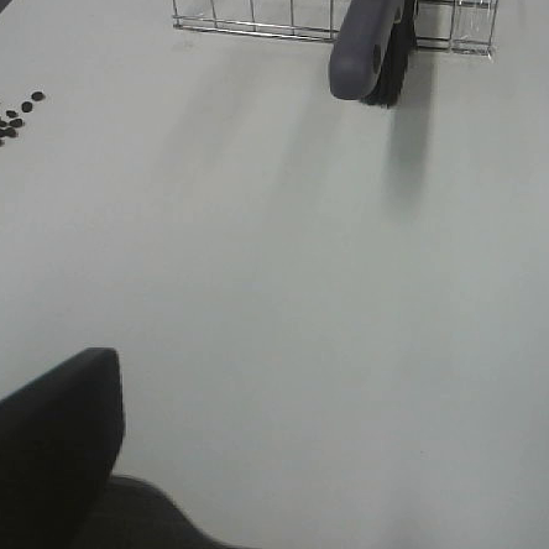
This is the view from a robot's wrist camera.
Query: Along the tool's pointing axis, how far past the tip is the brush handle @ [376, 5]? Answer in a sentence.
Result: For the fingertips to be even with the brush handle @ [376, 5], the arm must advance 0.297 m.
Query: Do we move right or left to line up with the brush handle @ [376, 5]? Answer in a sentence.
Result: Compared with the jaws, the brush handle @ [376, 5] is off to the right.
